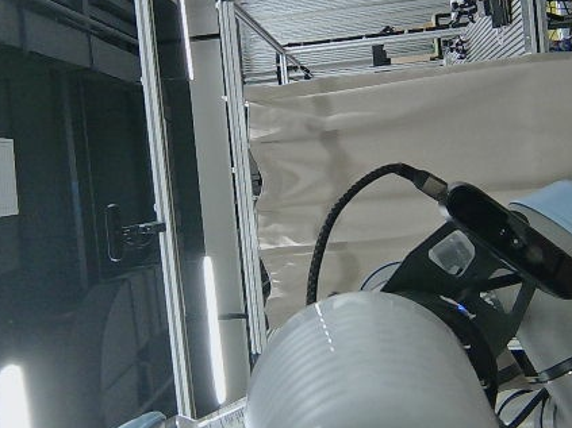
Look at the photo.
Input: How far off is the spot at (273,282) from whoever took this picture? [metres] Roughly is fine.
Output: 2.0
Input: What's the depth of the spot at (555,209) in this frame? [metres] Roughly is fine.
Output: 0.4
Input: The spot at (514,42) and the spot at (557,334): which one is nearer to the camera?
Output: spot at (557,334)
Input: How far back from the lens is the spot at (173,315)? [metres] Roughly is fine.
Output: 1.5
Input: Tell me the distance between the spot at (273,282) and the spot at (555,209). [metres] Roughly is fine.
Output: 1.6
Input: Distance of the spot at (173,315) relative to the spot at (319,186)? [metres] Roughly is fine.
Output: 0.7
